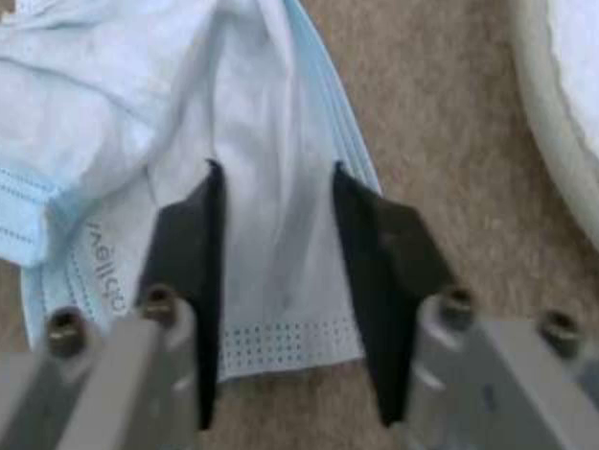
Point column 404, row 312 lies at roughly 9 cm from the camera.
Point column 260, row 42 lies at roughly 13 cm from the camera.
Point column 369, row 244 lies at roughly 10 cm from the camera.
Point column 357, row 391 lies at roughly 13 cm from the camera.
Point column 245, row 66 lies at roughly 13 cm from the camera.
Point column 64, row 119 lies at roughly 11 cm from the camera.
